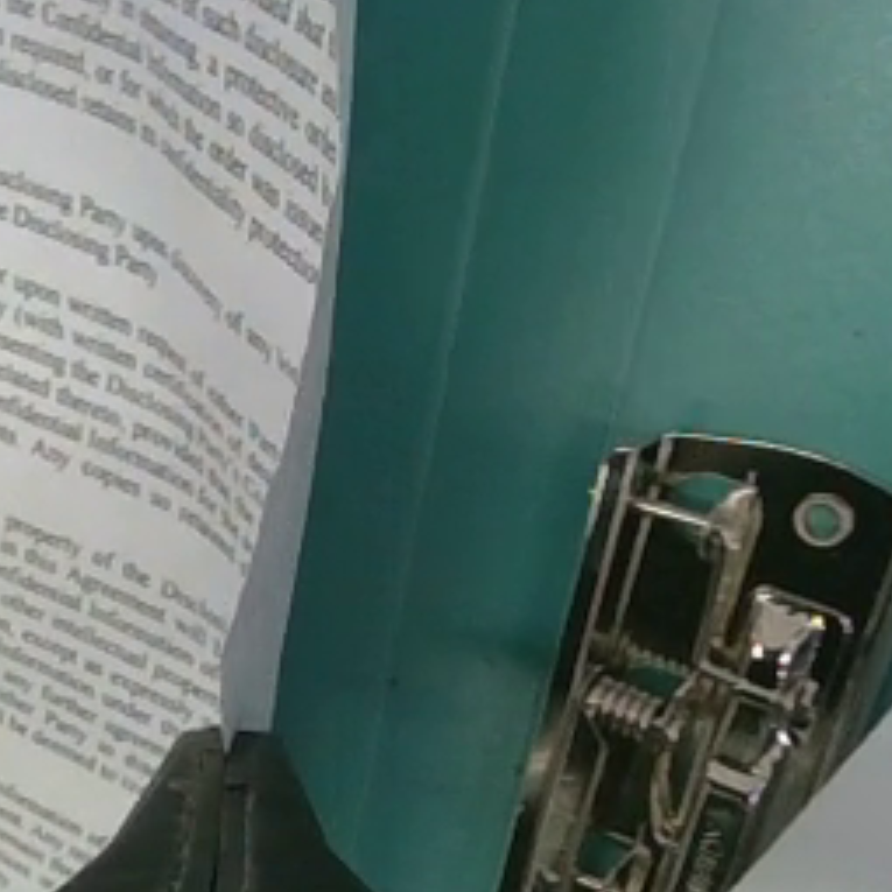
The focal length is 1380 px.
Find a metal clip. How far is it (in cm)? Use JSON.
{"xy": [697, 704], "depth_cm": 15.9}
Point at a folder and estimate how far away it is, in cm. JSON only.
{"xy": [841, 89], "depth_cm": 13.1}
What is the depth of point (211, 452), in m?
0.176
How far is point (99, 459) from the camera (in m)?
0.188
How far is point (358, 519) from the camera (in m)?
0.172
